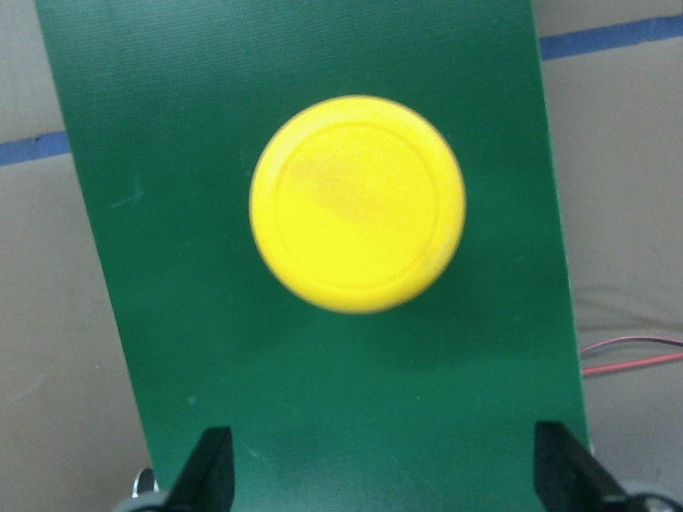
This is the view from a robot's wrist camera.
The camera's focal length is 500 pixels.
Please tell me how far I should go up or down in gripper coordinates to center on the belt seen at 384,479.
down 22 millimeters

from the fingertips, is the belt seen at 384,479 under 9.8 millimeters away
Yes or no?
no

